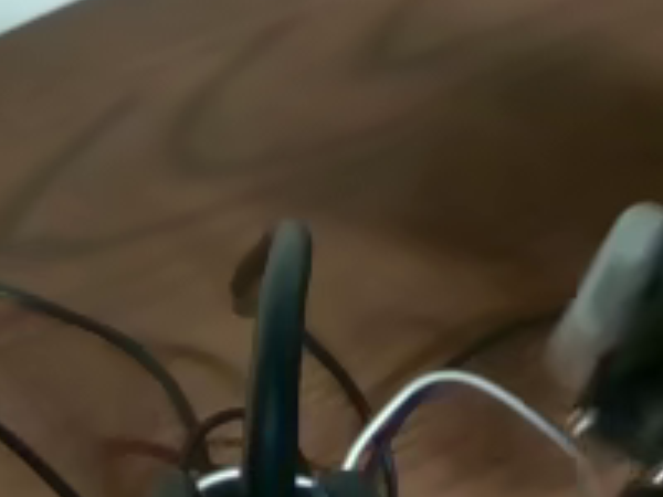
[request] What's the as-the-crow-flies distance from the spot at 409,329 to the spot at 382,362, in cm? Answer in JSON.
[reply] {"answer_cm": 1.9}
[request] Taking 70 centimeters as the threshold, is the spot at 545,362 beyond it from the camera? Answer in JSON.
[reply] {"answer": false}
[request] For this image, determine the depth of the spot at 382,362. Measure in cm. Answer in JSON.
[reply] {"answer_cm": 46.0}
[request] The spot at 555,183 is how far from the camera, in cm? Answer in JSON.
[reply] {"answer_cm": 49.8}
